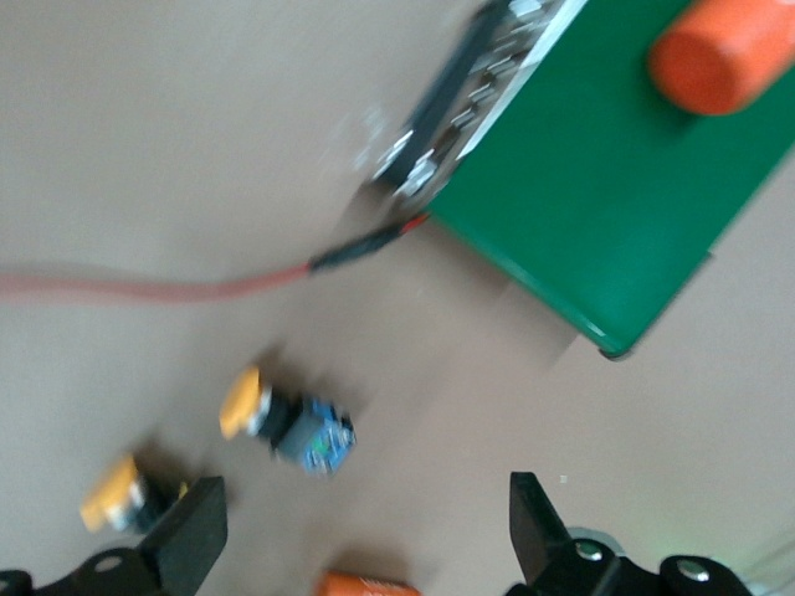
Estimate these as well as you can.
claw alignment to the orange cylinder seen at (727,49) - 154 mm right, 170 mm up
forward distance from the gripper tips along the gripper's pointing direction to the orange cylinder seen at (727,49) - 63 mm
